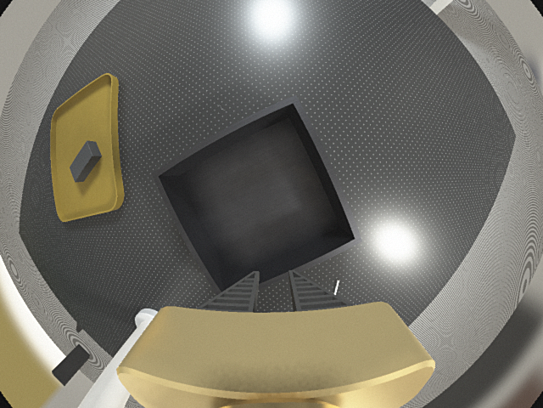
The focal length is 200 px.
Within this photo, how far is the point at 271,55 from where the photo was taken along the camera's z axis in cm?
26.4

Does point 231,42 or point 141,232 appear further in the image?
point 141,232

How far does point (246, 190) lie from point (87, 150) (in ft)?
1.014

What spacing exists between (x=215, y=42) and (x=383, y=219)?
405 millimetres

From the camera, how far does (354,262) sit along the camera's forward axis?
310 millimetres

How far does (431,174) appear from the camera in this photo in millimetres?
287

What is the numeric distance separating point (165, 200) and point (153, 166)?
10.1 centimetres

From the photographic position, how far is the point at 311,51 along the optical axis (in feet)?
0.860

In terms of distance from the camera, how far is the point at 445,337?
4.168ft

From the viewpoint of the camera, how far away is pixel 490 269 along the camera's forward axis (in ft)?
3.808

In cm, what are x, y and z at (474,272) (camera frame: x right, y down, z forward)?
(189.5, 63.7, 115.8)

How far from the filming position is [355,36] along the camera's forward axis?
25.4cm

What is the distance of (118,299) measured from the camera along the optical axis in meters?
0.332

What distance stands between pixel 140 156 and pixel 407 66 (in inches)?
19.80

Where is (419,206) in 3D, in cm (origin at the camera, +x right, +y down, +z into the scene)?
(26.1, 0.4, 29.6)

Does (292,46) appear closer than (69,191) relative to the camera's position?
Yes

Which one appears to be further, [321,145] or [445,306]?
[445,306]
